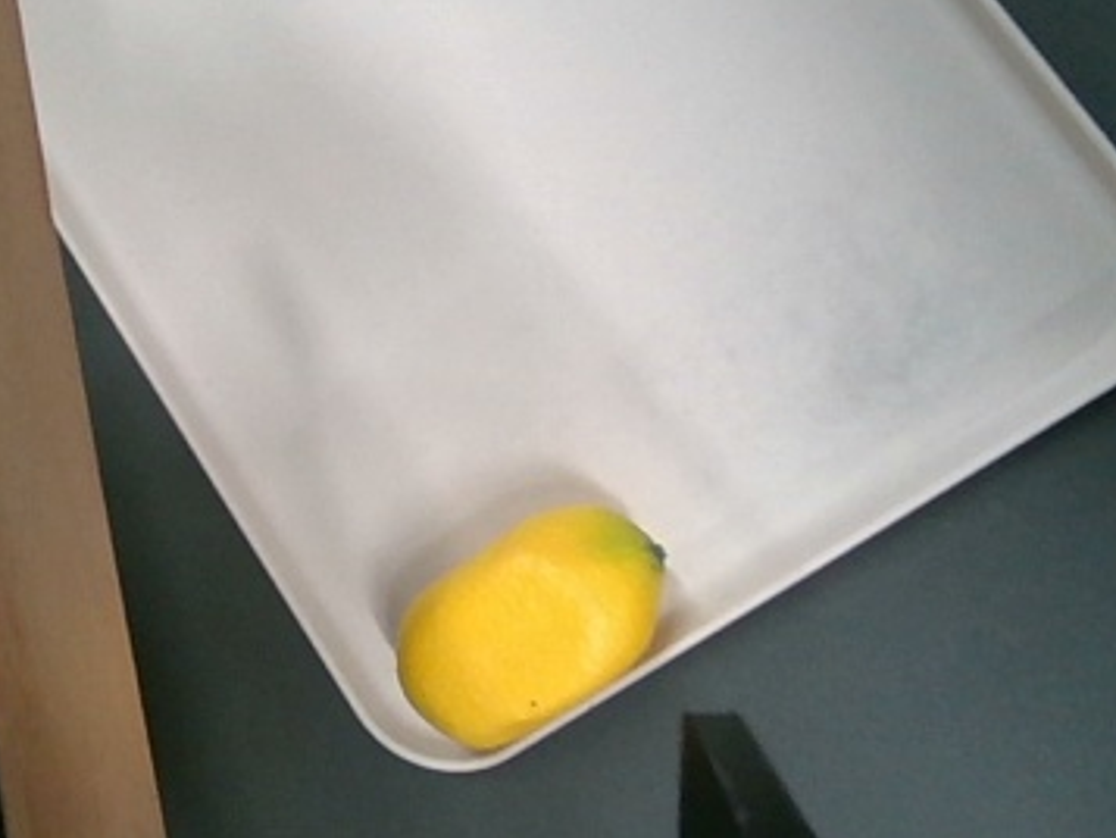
> What is the maximum extent of the yellow lemon? I need it in m. Leave out the unit.
0.081
> the yellow lemon, width
I need it in m. Leave out the unit.
0.047
